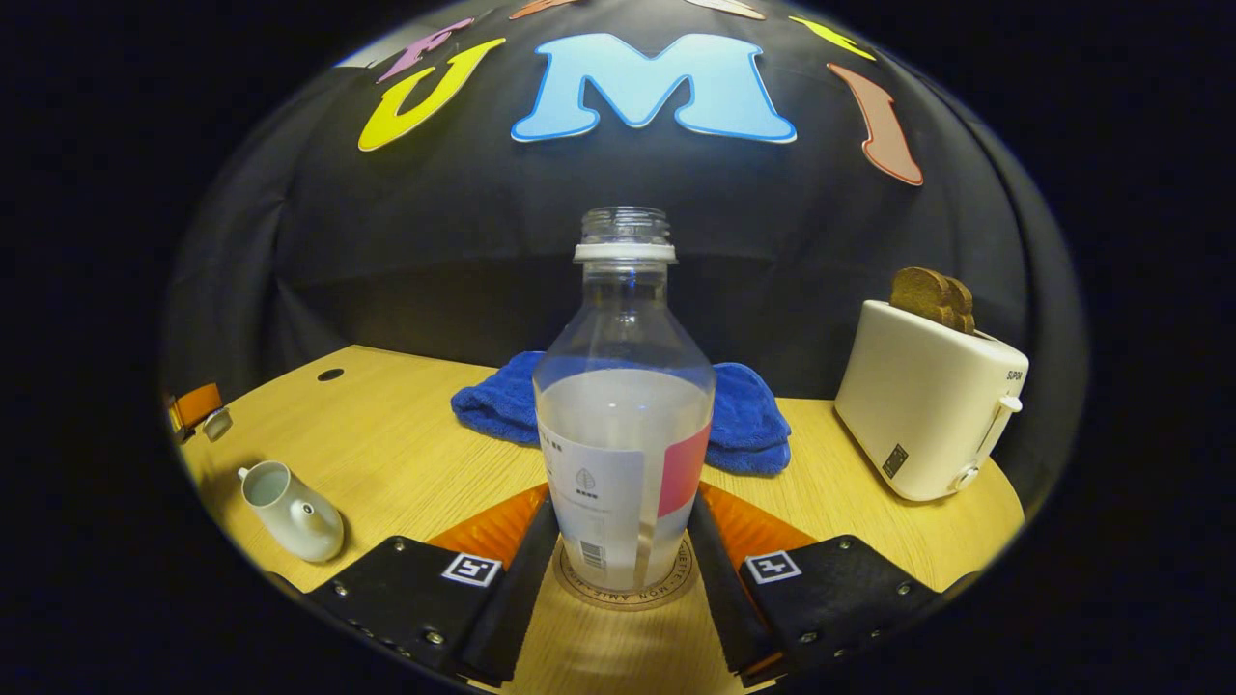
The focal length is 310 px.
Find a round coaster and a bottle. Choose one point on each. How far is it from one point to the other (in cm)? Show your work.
Round coaster: at (680, 575), depth ≈ 12.2 cm
Bottle: at (624, 377), depth ≈ 7.5 cm
Gap across the image ≈ 13.3 cm
Depth gap = 12.2 - 7.5 = 4.7 cm
Distance = sqrt(gap across the image^2 + depth gap^2) = sqrt(13.3^2 + 4.7^2) = 14.1 cm
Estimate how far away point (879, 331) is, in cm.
21.8
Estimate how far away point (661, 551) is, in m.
0.09
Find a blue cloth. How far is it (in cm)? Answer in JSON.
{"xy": [495, 403], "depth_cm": 26.0}
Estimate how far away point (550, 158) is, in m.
0.28
